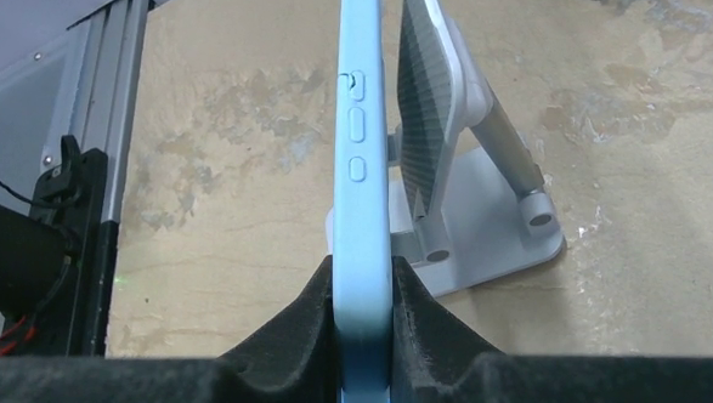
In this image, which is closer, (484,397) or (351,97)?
(484,397)

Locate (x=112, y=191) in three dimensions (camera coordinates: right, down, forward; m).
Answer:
(-0.180, -0.007, 0.392)

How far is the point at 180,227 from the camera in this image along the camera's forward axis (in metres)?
0.35

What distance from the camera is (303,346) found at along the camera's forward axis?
8.3cm

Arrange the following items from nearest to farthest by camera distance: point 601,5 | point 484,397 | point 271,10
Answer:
point 484,397 < point 601,5 < point 271,10

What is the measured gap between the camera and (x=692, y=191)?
21.0 centimetres

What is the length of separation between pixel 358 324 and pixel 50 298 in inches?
12.42

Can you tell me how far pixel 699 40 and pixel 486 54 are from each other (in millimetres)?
101

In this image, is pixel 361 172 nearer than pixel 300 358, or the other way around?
pixel 300 358

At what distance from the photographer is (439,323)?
9.4 centimetres

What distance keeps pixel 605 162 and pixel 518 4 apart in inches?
4.53

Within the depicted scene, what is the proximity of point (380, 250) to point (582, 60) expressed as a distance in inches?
8.02

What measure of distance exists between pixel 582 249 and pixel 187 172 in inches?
10.26

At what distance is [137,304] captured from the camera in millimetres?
333

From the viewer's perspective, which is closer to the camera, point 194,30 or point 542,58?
point 542,58

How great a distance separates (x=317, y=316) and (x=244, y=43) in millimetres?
346

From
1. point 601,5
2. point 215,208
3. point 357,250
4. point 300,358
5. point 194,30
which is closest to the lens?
point 300,358

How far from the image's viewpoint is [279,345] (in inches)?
3.31

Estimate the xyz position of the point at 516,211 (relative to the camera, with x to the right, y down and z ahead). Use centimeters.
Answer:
(7.0, 0.5, 23.0)

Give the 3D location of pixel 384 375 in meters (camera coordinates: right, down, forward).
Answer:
(0.006, 0.037, 0.110)

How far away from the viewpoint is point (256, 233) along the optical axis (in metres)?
0.31

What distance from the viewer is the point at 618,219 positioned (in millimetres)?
219

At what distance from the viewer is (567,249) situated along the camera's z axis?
0.22m
